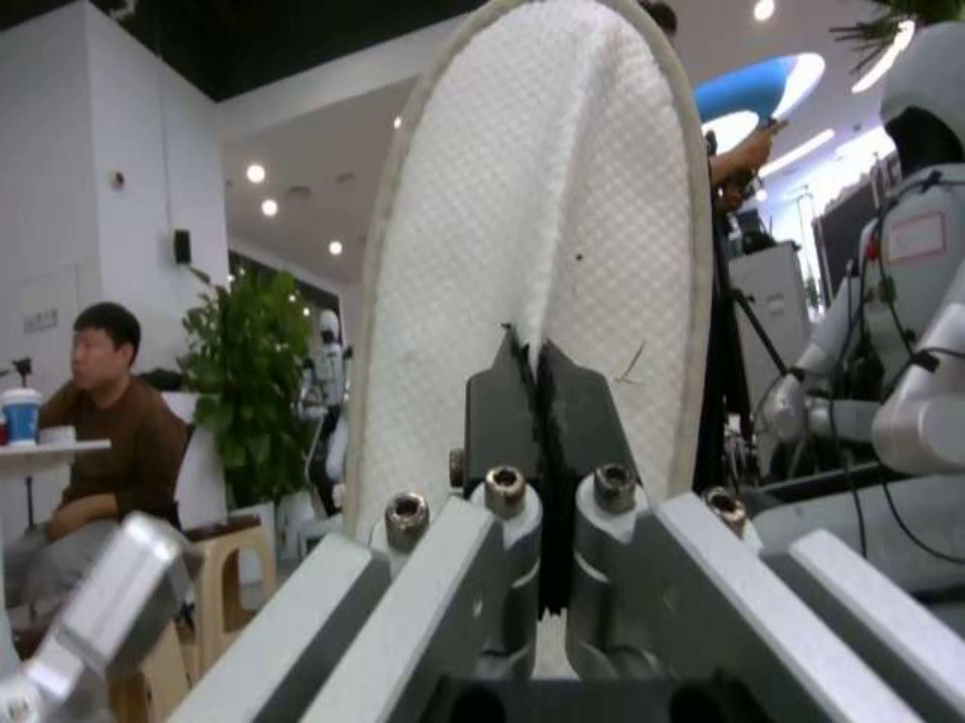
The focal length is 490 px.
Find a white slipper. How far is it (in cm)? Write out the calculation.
Pixel: (532, 230)
Endpoints: (364, 264), (711, 276)
Span in the image = √((711 − 364)² + (276 − 264)²) = 347 px
Actual span ≈ 12.7 cm
Distance from the camera = focal length × actual span ÷ span in the image = 490 × 12.7 ÷ 347 = 17.9 cm
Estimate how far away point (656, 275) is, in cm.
16.7
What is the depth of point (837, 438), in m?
0.983
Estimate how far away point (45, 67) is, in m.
2.849
